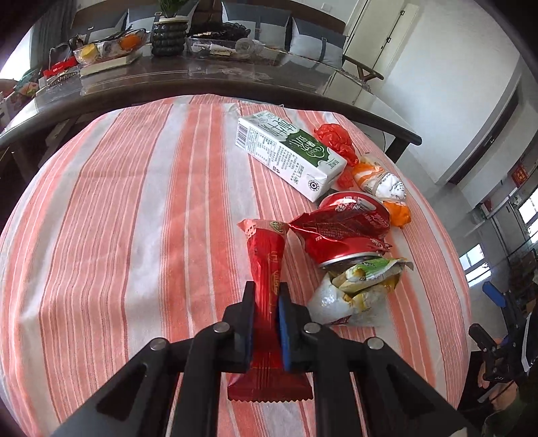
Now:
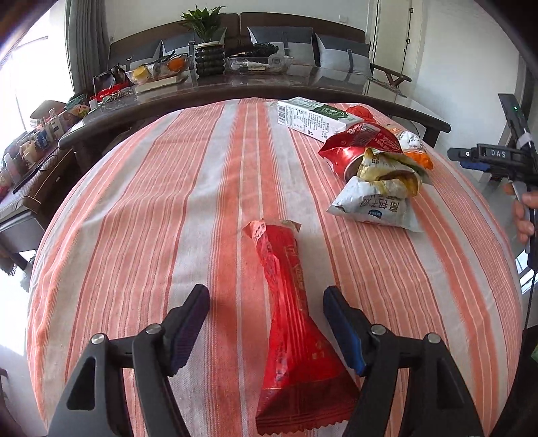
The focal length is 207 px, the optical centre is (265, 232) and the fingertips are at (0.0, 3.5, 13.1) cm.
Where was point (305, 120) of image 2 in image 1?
[273, 154]
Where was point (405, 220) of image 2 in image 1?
[376, 319]
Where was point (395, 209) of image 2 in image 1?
[367, 309]
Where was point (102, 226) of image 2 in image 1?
[40, 323]
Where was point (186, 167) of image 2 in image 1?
[116, 230]
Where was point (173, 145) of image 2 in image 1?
[102, 181]
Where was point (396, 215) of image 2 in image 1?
[367, 315]
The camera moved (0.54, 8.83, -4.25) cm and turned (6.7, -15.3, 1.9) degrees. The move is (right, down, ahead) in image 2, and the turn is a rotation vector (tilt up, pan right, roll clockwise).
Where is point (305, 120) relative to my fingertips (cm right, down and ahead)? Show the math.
In image 1: (273, 154)
Lens distortion: too large to triangulate
Depth by eye ≈ 23.5 cm
Right of the camera ≈ 5.2 cm
Down from the camera ≈ -14.3 cm
From the fingertips = (right, down, depth) − fingertips = (5.2, -14.3, 23.5) − (0.0, 3.5, 13.1) = (5.2, -17.8, 10.4) cm
Between the fingers? no
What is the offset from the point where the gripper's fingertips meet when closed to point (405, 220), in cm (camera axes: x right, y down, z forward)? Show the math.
In image 1: (376, 319)
Lens distortion: too large to triangulate
Depth by eye ≈ 14.7 cm
Right of the camera ≈ 12.0 cm
Down from the camera ≈ -1.0 cm
From the fingertips = (right, down, depth) − fingertips = (12.0, -1.0, 14.7) − (0.0, 3.5, 13.1) = (12.0, -4.5, 1.6) cm
Between the fingers? no
